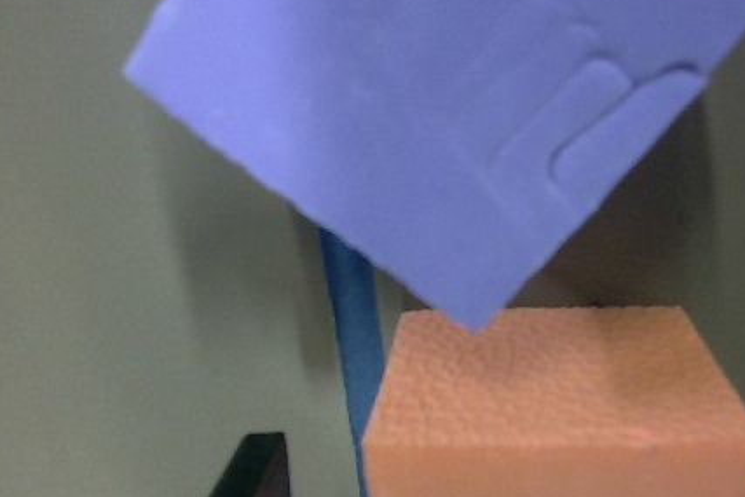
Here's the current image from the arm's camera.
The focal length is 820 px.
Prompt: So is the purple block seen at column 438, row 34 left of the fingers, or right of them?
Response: left

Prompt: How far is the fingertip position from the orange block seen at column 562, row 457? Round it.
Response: 0.04 m

